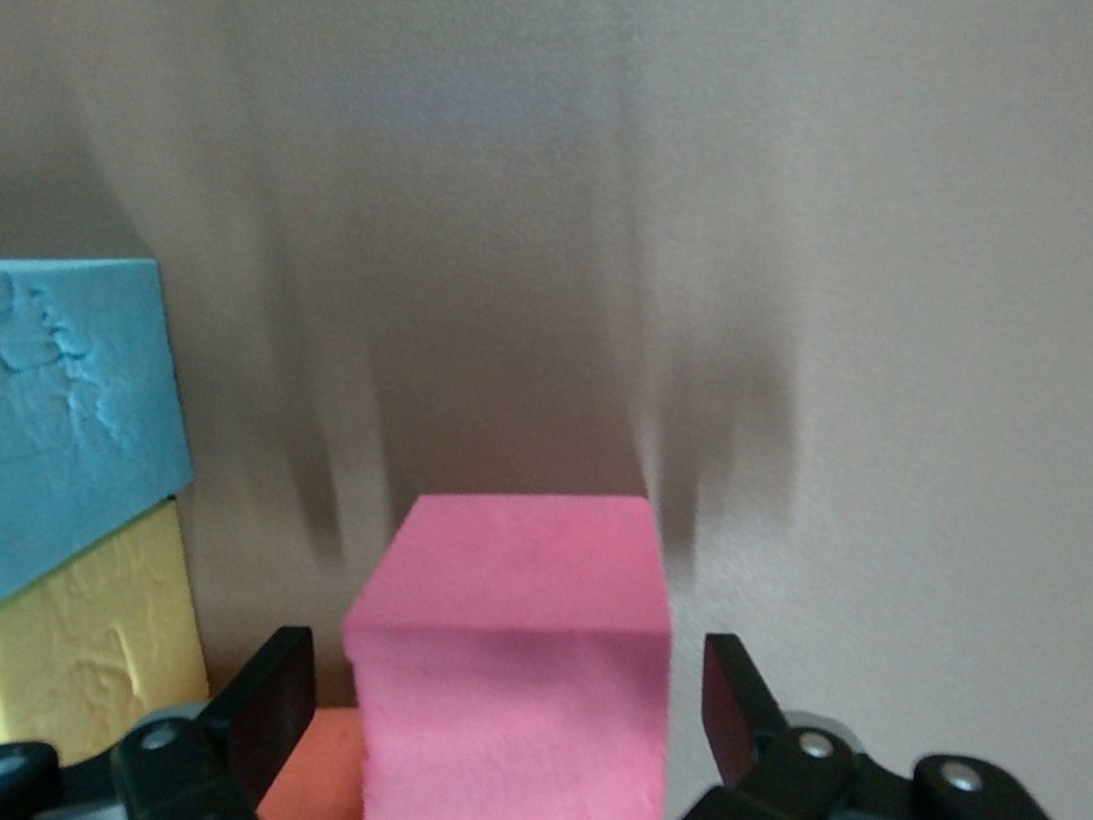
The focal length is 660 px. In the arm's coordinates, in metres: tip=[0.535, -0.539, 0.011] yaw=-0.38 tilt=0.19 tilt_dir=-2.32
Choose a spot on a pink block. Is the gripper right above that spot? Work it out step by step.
Pink block: at (509, 627)
Where the gripper would land: (518, 626)
Gap right in the image ≈ 0.007 m
Gap up in the image ≈ 0.041 m
Image right, in the arm's axes = (cos(yaw), sin(yaw)) = (cos(-0.38), sin(-0.38)) = (0.929, -0.371)
Image up, in the arm's axes = (-sin(yaw), cos(yaw)) = (0.371, 0.929)
Move = gap right · image right + gap up · image up = 0.007 · (0.929, -0.371) + 0.041 · (0.371, 0.929) = (0.022, 0.035) m
New position = tip + move = (0.535, -0.539) + (0.022, 0.035) = (0.557, -0.504) m
Distance to move = √(0.022² + 0.035²) = 0.041 m
Lined up (within 0.02 m)? 0.041 ≥ 0.02, so no
